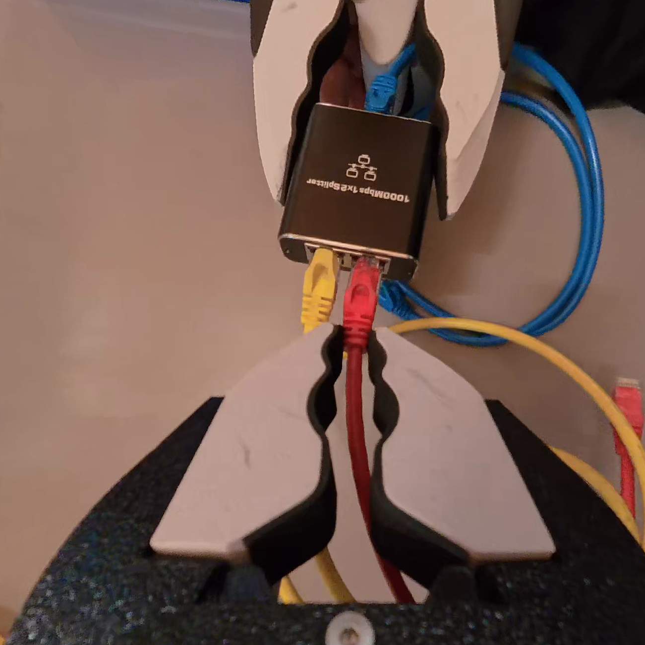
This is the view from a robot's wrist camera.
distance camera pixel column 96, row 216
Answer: Pixel column 96, row 216 sits about 31.8 cm away.
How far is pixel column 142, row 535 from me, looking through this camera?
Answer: 6.4 cm or so.
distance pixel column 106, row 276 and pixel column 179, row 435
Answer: Roughly 26.4 cm.
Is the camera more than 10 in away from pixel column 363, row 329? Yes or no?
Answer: No.
